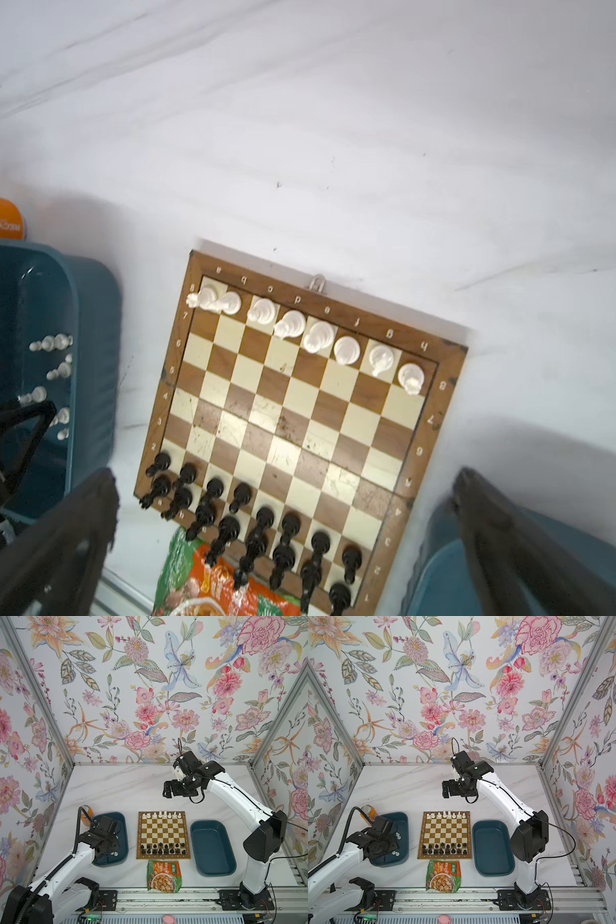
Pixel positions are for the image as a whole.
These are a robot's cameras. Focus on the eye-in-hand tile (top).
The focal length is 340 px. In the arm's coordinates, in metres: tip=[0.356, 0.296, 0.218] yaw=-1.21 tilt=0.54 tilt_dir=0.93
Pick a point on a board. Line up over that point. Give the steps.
Board: pixel (283, 426)
Going straight down, the gripper lands at: (352, 356)
Error right in the image ≈ -0.061 m
Error up in the image ≈ -0.062 m
Image right, in the arm's axes = (cos(yaw), sin(yaw)) = (cos(-1.21), sin(-1.21)) = (0.353, -0.936)
Image up, in the arm's axes = (-sin(yaw), cos(yaw)) = (0.936, 0.353)
Move = error right * image right + error up * image up = -0.061 * (0.353, -0.936) + (-0.062) * (0.936, 0.353) = (-0.080, 0.035) m
New position = tip + move = (0.356, 0.296) + (-0.080, 0.035) = (0.276, 0.331) m
Distance to move = sqrt((-0.080)^2 + 0.035^2) = 0.087 m
Lined up already (within 0.02 m)? 0.087 >= 0.02, so no
